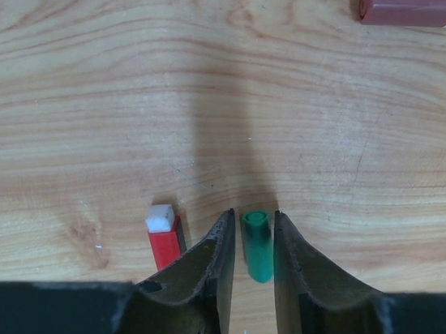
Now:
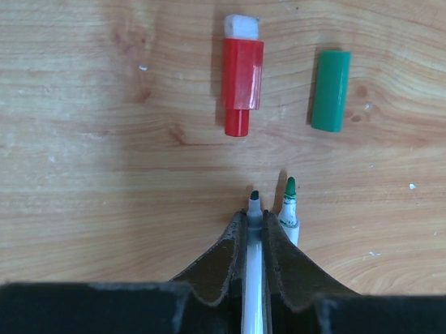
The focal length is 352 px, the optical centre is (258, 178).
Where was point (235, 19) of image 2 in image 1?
[148, 219]
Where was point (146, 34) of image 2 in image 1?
[94, 225]
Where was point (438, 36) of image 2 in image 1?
[368, 177]
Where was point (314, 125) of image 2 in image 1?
[248, 270]
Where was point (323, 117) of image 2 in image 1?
[252, 267]
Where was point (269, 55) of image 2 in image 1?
[197, 222]
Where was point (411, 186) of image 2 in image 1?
hidden
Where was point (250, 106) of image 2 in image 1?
hidden
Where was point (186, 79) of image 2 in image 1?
[132, 249]
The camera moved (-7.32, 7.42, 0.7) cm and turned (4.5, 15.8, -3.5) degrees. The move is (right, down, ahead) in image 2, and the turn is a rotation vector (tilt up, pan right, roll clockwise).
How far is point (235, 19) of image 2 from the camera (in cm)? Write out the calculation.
Match in image 1: (148, 219)
Lens distortion: small
Without the rotation = (148, 219) rotated by (-4.5, -15.8, 3.5) degrees = (22, 244)
Shift in y = 244 - 19 = 225 px
Pixels from centre = 244 - 178 = 66 px
Depth = (focal length × move down - pixels from centre × move ahead) / shift = (352 × 7.42 - 66 × 0.7) / 225 = (2611.84 - 46.2) / 225 = 2565.64 / 225 = 11.4 cm
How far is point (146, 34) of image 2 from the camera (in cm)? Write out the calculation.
Match in image 1: (94, 225)
Lens distortion: small
Without the rotation = (94, 225) rotated by (-4.5, -15.8, 3.5) degrees = (-54, 250)
Shift in y = 250 - 34 = 216 px
Pixels from centre = 250 - 178 = 72 px
Depth = (focal length × move down - pixels from centre × move ahead) / shift = (352 × 7.42 - 72 × 0.7) / 216 = (2611.84 - 50.4) / 216 = 2561.44 / 216 = 11.9 cm
